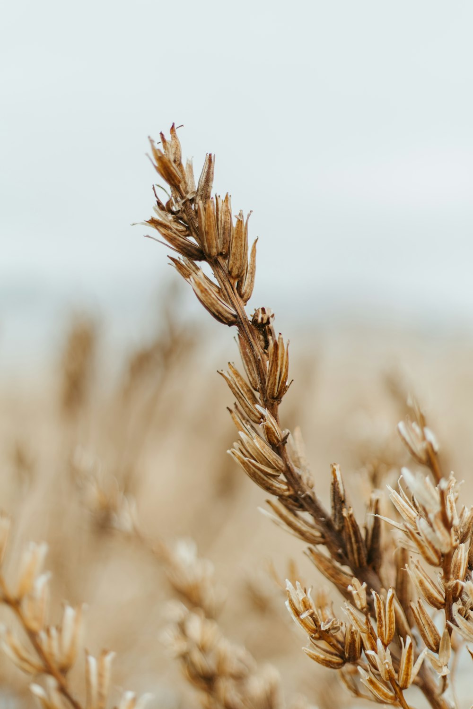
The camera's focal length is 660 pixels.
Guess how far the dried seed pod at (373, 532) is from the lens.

206 mm

